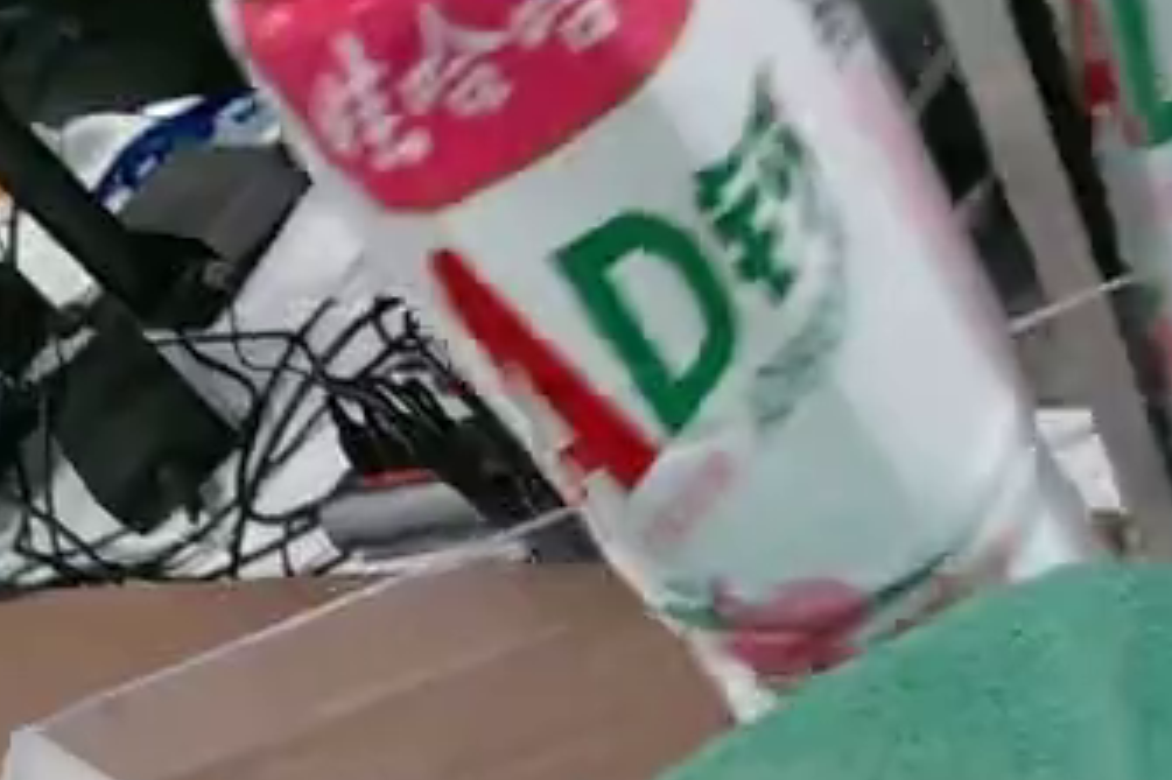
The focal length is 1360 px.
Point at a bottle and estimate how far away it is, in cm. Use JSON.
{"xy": [530, 5], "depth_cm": 11.8}
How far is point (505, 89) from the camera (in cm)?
12.3
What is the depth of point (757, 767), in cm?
13.7
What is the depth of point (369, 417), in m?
0.63
